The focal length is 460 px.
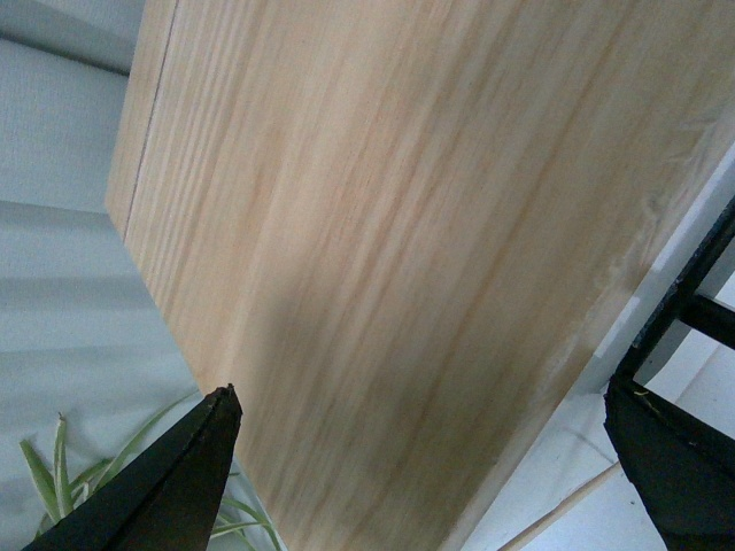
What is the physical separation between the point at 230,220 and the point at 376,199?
69 millimetres

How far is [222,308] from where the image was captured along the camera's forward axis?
0.505 ft

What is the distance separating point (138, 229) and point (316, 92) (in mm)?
143

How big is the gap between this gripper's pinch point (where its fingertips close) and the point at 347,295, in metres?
0.02

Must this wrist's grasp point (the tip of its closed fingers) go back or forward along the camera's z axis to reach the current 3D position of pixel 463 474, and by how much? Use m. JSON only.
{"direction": "back", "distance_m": 0.018}

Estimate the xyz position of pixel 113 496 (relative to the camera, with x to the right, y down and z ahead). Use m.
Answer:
(-0.038, 0.032, 0.067)

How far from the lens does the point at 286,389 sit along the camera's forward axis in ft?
0.40

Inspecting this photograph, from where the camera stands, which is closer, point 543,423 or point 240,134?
point 543,423

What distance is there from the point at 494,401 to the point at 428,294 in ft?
0.08

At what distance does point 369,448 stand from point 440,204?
0.179 feet

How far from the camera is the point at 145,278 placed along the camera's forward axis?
209 millimetres

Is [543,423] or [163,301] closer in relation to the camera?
[543,423]

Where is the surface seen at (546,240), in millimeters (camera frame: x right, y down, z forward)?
(29, -7, 75)

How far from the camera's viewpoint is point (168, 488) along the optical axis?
0.07 meters

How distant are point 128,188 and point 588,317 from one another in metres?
0.24

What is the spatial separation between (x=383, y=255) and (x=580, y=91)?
1.89 inches

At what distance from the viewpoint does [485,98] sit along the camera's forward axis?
0.08 metres

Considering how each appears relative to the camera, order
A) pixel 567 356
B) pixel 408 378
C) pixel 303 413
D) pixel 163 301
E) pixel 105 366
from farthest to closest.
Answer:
pixel 105 366, pixel 163 301, pixel 303 413, pixel 408 378, pixel 567 356

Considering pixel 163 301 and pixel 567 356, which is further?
pixel 163 301

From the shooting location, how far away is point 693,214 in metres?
0.07

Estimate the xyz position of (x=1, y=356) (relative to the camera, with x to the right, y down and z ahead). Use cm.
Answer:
(-27.0, 5.5, 33.4)

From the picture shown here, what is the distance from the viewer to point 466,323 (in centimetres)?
8.5

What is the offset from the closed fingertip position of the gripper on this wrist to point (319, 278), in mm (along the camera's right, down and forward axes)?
(-21, -22, 13)

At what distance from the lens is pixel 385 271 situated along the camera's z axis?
99 millimetres

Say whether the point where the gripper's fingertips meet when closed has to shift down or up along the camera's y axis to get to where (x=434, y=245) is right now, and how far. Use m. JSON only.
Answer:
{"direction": "up", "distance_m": 0.029}

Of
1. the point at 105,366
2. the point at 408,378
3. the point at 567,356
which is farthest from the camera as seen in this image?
the point at 105,366

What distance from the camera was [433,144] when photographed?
0.302 feet
